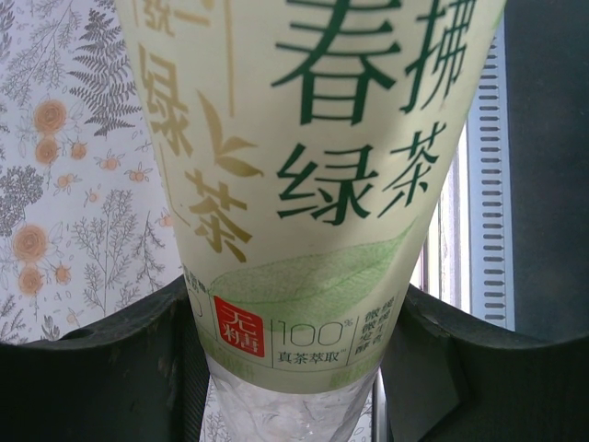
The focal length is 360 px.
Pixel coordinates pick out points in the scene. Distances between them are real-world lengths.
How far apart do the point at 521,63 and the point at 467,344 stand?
411mm

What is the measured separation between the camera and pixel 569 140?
0.36m

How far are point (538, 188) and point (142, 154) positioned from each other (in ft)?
1.37

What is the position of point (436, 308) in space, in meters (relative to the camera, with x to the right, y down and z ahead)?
(0.039, 0.023, 0.096)

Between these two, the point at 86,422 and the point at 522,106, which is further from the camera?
the point at 522,106

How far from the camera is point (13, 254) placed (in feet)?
1.31

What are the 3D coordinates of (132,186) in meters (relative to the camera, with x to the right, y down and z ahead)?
(-0.175, -0.039, 0.396)

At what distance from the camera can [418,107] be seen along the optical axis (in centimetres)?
5.1

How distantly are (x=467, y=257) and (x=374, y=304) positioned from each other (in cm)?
31.9

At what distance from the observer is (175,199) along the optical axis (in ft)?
0.22

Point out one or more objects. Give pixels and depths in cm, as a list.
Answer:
- glossy paper-like label (313,184): 5.5 cm

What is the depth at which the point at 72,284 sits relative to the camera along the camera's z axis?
39.0cm

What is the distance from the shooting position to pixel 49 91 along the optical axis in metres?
0.42

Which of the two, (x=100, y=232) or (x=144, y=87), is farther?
(x=100, y=232)

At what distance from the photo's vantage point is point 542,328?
0.34m

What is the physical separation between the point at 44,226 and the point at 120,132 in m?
0.14

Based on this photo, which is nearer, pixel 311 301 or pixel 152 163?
pixel 311 301

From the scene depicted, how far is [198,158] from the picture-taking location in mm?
56
